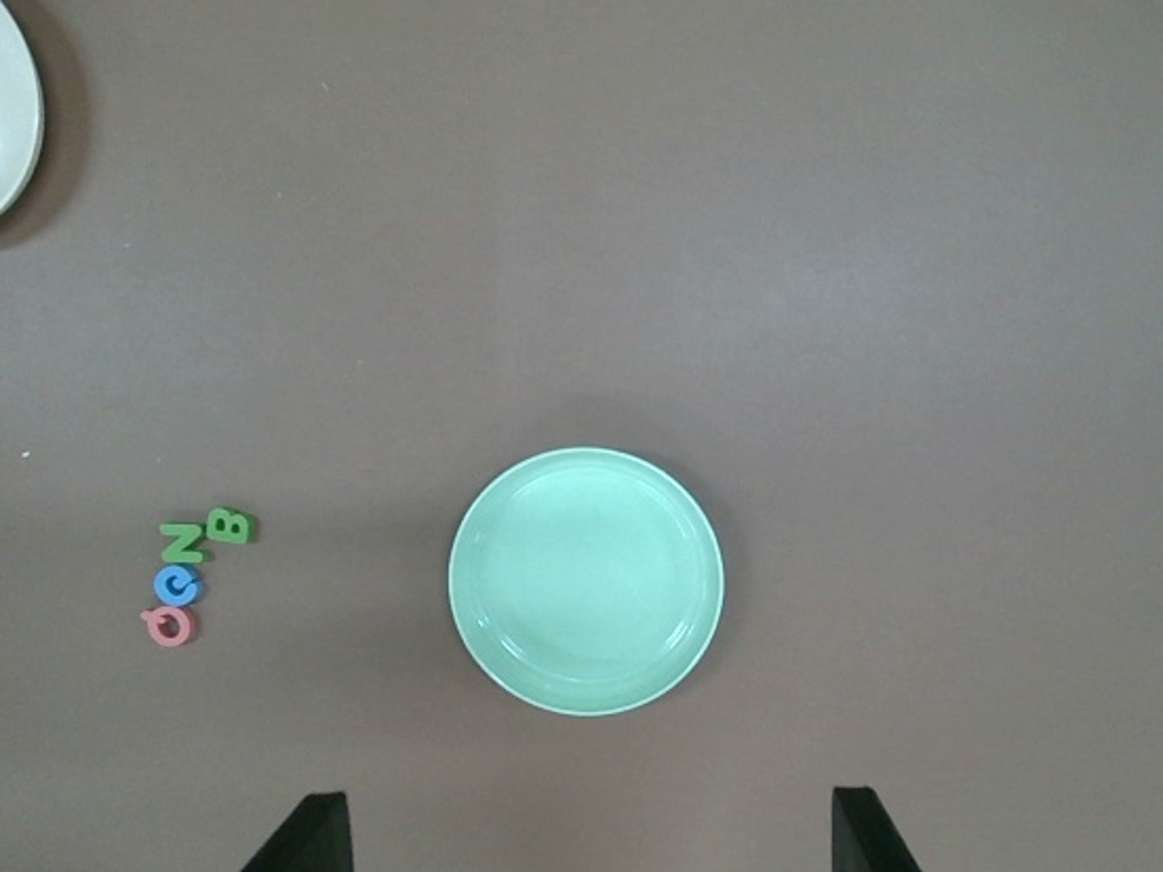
**How wide is the pale mint green plate near (586, 576) from the gripper's point of view? Give it in cm.**
roughly 19.7 centimetres

**Find the distance between the pale mint green plate near (586, 576) and the camera. Give it in cm.**
The depth is 60.9 centimetres.

